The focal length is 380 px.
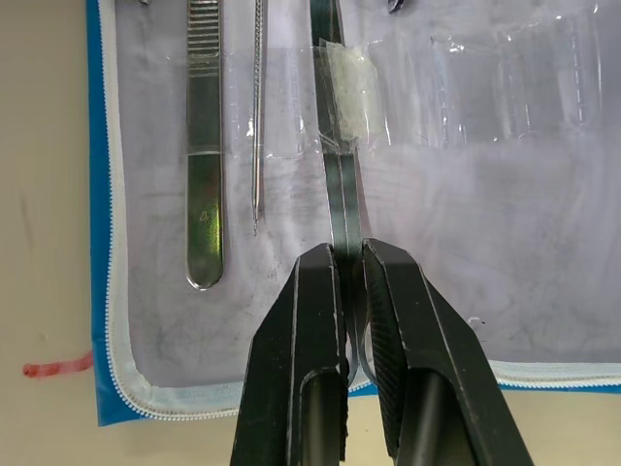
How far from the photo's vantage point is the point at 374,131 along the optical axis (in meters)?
0.11

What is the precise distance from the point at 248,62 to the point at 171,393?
0.321 feet

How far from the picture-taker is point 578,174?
115 millimetres

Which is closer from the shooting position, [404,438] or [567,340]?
[404,438]

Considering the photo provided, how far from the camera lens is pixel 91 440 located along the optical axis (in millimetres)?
105

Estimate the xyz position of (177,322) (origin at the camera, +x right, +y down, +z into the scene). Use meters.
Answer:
(-0.038, 0.027, 0.108)

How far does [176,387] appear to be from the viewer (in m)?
0.11

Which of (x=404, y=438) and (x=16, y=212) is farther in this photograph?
(x=16, y=212)

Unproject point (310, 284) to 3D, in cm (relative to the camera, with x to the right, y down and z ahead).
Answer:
(0.0, 1.1, 7.4)

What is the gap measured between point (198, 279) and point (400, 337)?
0.216 ft

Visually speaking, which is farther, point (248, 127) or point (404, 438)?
point (248, 127)

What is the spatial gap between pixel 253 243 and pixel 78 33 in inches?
3.05

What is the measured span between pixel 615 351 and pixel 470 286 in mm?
49

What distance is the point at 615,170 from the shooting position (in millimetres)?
116

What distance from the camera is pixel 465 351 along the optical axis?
62mm

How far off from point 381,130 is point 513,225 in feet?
0.16

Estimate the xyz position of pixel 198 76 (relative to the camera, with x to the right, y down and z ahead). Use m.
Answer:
(-0.033, -0.045, 0.112)

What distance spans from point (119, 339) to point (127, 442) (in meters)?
0.03

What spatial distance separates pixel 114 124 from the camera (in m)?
0.11

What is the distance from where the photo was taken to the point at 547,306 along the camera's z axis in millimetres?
114

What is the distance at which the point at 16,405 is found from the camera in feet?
0.34
